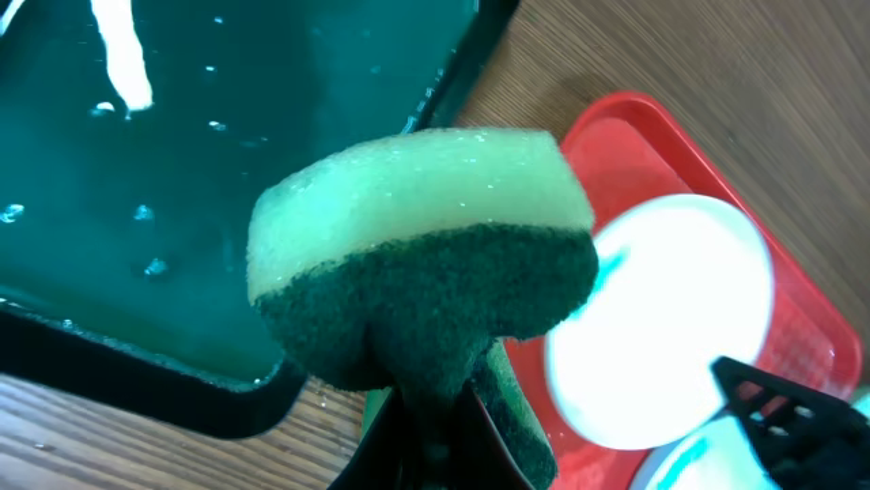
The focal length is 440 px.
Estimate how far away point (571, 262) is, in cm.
7.5
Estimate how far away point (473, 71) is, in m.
0.214
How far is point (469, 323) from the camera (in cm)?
7.7
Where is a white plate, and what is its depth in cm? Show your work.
Position in the image: (677, 311)
Opposite edges: (603, 445), (723, 202)
Size in the image = sqrt((723 - 603)**2 + (445 - 202)**2) = 271 px
Physical size ~ 19.6 cm
Depth = focal length * physical size / size in the image = 440 * 19.6 / 271 = 31.8 cm
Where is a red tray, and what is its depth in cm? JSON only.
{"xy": [639, 162], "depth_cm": 29.5}
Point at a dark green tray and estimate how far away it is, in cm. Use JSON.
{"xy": [288, 79], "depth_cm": 21.6}
